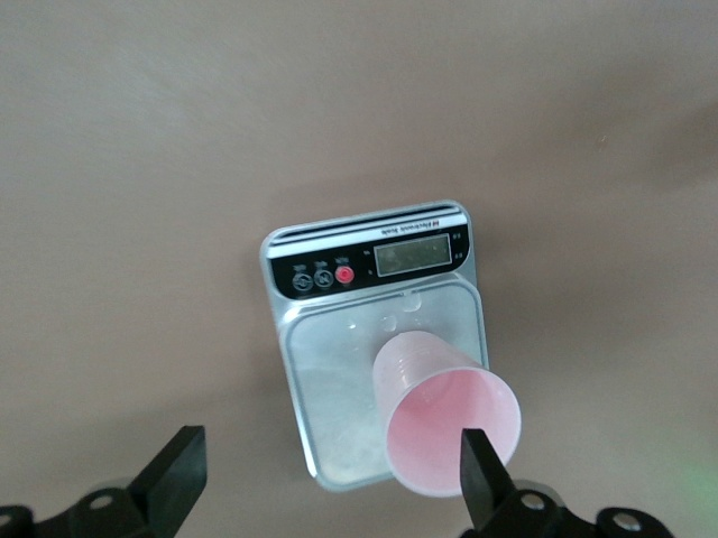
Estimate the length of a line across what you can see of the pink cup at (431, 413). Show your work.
Actual size: about 7.8 cm
Opposite edges: (383, 423), (515, 397)
Apparent size = sqrt((515 - 383)^2 + (423 - 397)^2) = 135 px
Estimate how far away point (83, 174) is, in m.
0.28
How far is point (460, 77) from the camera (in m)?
0.30
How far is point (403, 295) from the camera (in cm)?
30.6
